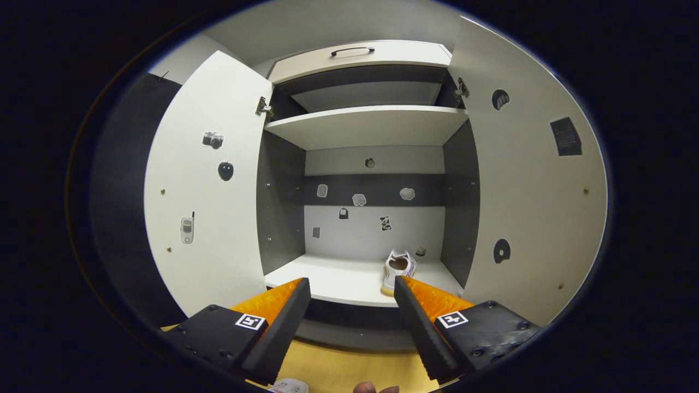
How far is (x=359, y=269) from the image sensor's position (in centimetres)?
49.0

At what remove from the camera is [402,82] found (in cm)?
36.8

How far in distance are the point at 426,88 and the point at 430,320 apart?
58.7 cm

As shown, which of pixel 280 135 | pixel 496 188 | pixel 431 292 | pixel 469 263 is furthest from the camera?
pixel 280 135

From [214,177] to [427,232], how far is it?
0.612 meters

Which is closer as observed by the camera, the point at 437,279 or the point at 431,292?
the point at 431,292

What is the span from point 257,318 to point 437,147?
2.152 feet

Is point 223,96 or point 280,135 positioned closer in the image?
point 223,96

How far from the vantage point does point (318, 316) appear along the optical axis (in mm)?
440

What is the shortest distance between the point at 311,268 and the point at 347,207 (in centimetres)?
26.6

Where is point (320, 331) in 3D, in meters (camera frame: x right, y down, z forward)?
(-0.086, 0.427, 0.362)

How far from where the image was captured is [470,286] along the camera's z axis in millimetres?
237

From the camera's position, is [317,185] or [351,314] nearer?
[351,314]

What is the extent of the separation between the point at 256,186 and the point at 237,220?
109mm

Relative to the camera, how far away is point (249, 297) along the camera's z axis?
29.0 centimetres

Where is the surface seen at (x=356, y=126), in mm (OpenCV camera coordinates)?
(15, -216, 410)

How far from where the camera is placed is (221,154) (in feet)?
0.815

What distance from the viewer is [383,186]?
1.911ft

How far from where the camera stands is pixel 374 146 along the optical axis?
59.0 cm

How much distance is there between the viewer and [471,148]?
0.971ft

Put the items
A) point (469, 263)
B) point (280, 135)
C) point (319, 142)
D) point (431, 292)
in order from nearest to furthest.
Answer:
1. point (431, 292)
2. point (469, 263)
3. point (280, 135)
4. point (319, 142)

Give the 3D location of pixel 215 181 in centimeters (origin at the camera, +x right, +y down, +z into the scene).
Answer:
(-24.1, -3.9, 24.2)

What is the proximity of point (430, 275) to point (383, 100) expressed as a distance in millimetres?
641
